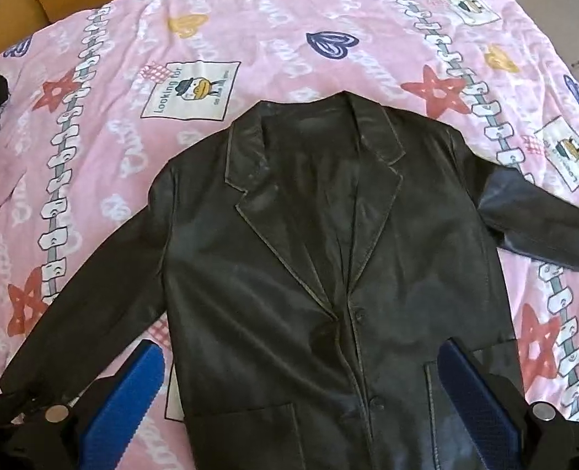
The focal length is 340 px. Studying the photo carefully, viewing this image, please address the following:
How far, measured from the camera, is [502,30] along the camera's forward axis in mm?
760

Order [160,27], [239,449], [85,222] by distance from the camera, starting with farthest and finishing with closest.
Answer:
[160,27] → [85,222] → [239,449]

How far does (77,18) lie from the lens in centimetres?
77.8

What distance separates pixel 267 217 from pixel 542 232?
0.517 meters

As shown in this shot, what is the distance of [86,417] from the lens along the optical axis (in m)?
0.069

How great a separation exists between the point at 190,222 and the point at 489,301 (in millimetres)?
506

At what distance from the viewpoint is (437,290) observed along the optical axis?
502 mm

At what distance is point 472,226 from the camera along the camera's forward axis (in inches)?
20.64

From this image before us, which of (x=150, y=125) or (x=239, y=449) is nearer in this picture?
(x=239, y=449)

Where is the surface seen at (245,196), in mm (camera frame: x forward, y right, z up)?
(549, -71, 62)

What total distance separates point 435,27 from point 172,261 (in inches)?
34.05

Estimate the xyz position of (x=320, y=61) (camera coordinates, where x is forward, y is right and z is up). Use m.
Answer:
(0.686, 0.066, 0.383)

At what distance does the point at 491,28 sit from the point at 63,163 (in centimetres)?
118.7

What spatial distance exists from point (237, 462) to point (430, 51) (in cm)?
93.7

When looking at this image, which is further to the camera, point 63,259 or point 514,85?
point 514,85

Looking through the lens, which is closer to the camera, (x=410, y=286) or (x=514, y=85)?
(x=410, y=286)

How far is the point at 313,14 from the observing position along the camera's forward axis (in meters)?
0.753

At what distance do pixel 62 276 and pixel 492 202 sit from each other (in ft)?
2.568

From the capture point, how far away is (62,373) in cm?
45.1

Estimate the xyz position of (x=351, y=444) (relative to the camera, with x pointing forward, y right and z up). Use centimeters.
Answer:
(42.9, 8.9, -30.7)

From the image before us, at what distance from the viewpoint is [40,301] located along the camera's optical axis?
0.499 m

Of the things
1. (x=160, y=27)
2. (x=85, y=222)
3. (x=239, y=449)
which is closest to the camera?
(x=239, y=449)

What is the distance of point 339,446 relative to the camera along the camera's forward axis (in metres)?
0.429
